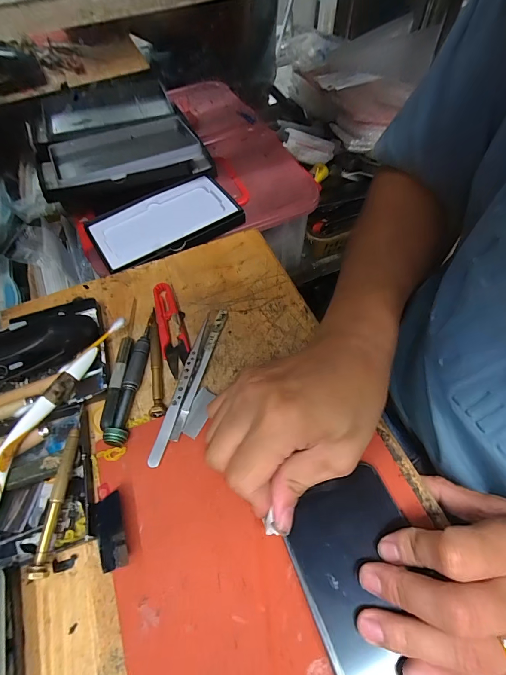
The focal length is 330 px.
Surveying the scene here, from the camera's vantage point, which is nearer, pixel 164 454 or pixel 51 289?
pixel 164 454

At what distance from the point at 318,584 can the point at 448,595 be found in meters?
0.071

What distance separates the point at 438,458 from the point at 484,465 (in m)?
0.035

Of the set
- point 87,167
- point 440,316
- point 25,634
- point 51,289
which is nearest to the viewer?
point 25,634

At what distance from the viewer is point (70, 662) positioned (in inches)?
7.47

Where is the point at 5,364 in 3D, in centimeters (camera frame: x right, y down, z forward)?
(-18.8, 2.0, 24.7)

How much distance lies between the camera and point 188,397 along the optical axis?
0.268 metres

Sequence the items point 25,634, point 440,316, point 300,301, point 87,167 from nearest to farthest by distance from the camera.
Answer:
1. point 25,634
2. point 440,316
3. point 300,301
4. point 87,167

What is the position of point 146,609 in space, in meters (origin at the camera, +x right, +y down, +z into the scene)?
(-0.066, 0.166, 0.199)

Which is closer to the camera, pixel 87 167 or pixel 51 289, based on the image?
pixel 87 167

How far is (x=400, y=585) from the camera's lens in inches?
6.98

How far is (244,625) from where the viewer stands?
19.4 centimetres

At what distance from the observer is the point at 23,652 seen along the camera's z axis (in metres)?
0.192

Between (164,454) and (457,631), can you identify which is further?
(164,454)

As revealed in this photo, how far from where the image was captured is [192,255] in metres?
0.361

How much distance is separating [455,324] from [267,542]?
212mm

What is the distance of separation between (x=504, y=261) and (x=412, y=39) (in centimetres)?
49.3

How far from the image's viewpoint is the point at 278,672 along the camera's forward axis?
0.604 feet

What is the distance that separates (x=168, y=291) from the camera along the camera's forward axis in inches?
12.96

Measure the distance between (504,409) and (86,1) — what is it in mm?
391

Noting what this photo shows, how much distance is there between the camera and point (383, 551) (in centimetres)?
19.9

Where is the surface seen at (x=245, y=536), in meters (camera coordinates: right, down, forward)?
(-0.005, 0.131, 0.217)

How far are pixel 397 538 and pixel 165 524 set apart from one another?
0.485 feet
